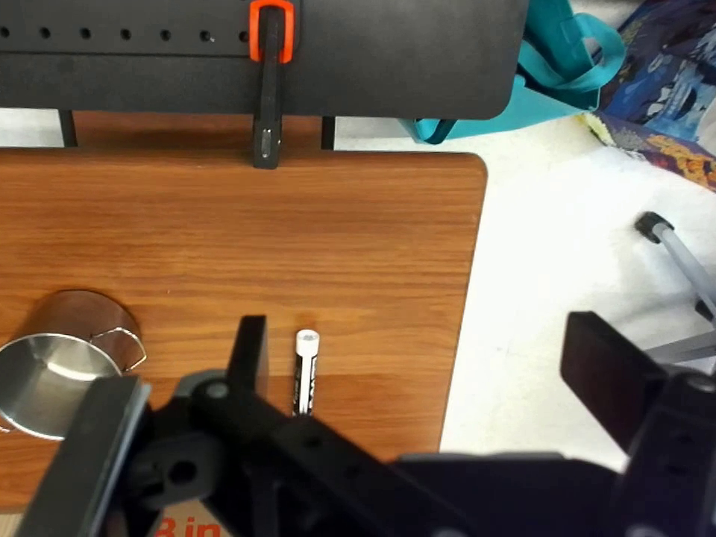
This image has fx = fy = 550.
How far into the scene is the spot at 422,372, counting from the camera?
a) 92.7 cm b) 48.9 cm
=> b)
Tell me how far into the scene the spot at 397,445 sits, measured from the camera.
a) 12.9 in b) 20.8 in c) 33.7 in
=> b)
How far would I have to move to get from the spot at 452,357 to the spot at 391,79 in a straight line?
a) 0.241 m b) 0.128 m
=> a)
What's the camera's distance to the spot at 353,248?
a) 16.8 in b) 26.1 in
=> a)
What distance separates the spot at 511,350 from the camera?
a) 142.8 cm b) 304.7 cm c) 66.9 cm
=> a)
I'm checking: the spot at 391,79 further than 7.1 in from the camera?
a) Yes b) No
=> a)
